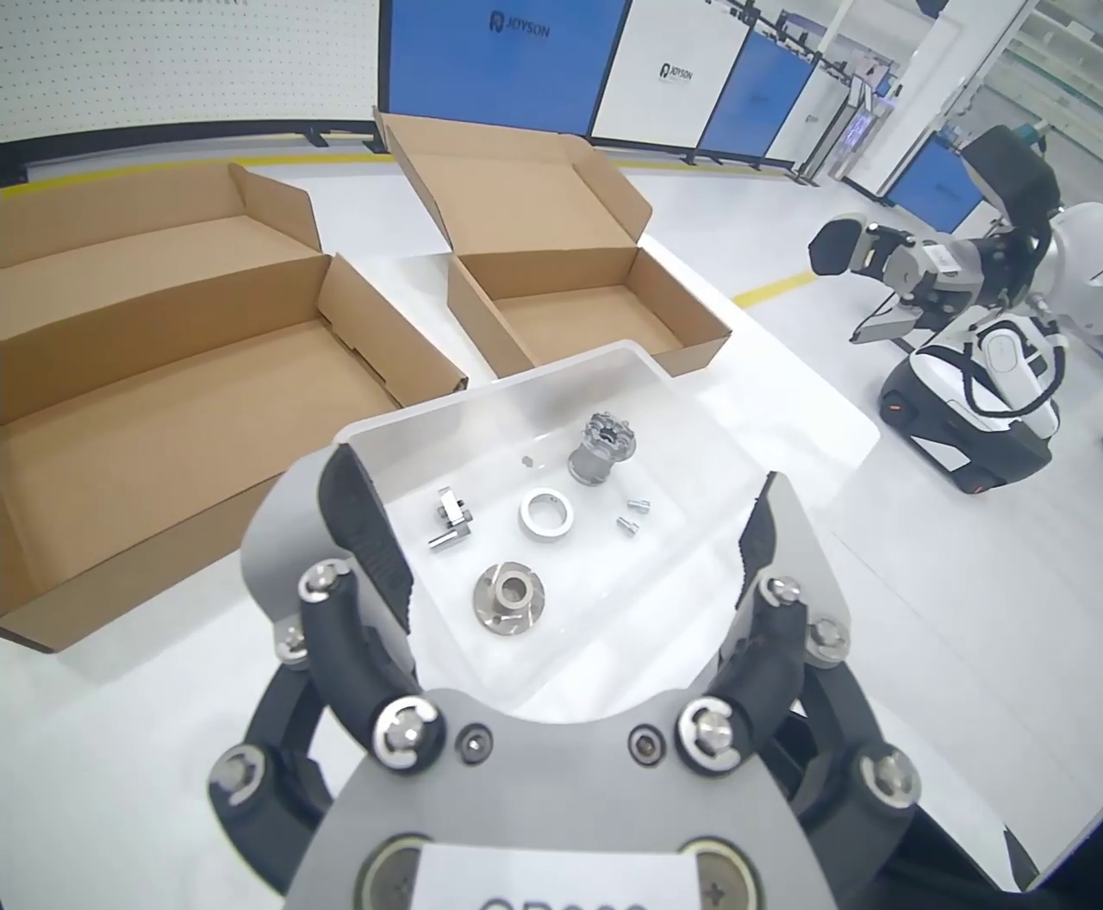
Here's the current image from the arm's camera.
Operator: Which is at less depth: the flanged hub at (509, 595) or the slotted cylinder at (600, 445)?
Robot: The flanged hub is closer to the camera.
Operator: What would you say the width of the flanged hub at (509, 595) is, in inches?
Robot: 2.2 inches, roughly.
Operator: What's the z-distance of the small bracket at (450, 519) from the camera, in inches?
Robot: 13.4 inches.
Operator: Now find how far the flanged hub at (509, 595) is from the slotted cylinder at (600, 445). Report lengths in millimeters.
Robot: Just about 157 millimeters.
